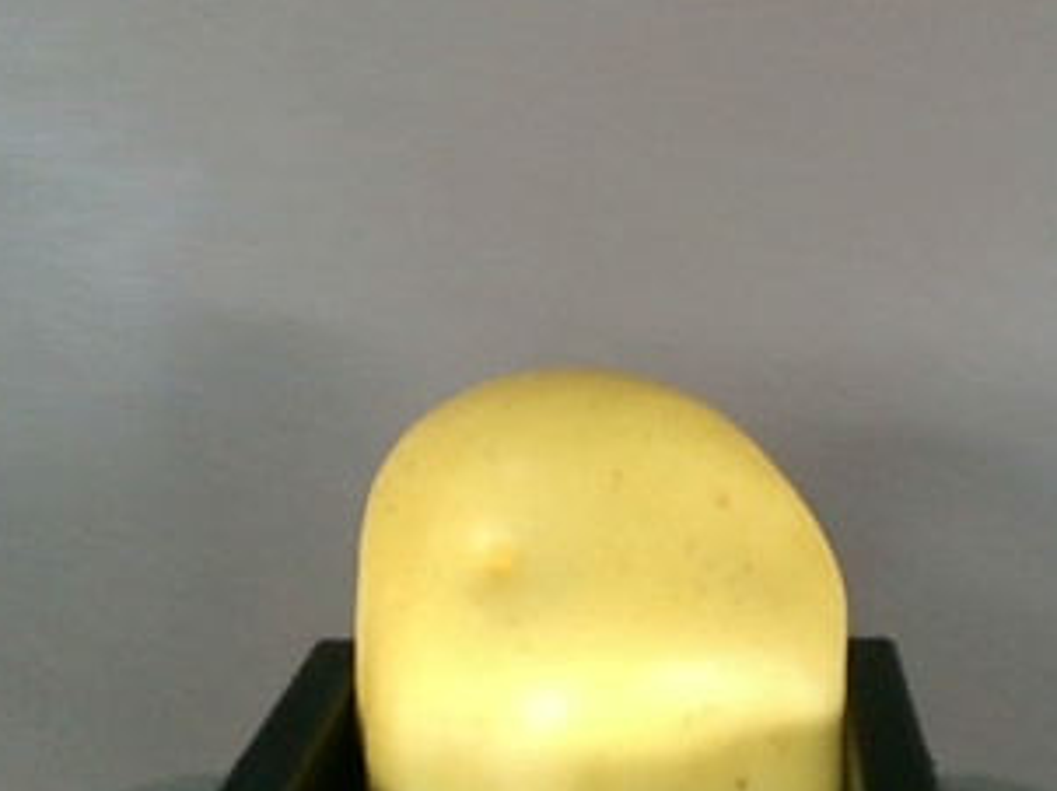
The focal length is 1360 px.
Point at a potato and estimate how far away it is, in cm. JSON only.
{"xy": [603, 624], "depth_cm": 13.1}
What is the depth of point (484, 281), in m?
0.249
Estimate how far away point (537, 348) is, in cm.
24.9
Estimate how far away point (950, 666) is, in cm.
25.1
